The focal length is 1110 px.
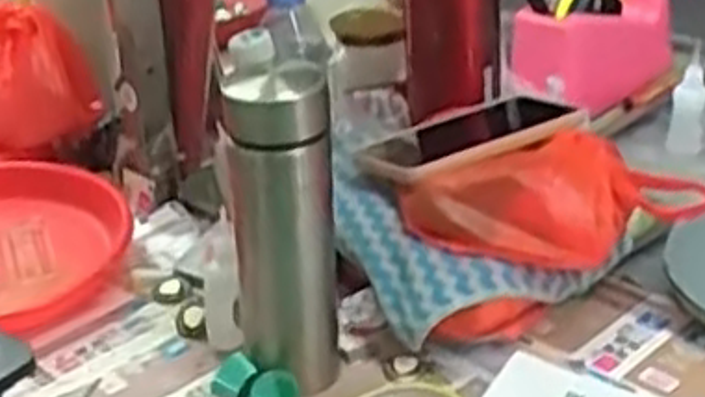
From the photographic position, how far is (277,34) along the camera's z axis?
911 mm

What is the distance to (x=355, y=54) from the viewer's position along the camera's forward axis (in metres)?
0.988

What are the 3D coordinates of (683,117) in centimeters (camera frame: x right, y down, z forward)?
(30.1, -7.4, 103.4)

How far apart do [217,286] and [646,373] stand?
296 mm

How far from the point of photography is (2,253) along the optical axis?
0.905 metres

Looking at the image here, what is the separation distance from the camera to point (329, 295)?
2.394 ft

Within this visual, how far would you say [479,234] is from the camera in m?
0.740

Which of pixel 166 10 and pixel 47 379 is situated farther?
pixel 166 10

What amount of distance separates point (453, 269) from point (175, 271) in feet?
0.814

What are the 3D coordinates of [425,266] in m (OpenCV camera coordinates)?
(0.048, 0.045, 0.738)

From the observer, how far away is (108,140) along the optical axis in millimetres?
1002

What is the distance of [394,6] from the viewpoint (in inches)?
39.61

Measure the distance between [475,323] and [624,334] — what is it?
119 mm

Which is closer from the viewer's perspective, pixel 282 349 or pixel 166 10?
pixel 282 349

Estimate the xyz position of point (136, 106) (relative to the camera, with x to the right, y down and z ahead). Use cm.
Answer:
(-18.3, -7.8, 93.2)

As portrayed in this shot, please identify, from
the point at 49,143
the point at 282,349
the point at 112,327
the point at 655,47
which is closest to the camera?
the point at 282,349

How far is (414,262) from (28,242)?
34.3 cm

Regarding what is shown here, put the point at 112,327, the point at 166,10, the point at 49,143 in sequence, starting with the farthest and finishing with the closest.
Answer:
the point at 49,143 → the point at 166,10 → the point at 112,327

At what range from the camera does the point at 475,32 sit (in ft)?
2.987

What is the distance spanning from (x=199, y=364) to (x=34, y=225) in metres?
0.248

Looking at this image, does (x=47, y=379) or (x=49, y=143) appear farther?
(x=49, y=143)

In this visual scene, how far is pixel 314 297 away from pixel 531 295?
14.6 cm

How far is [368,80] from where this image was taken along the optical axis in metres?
0.996
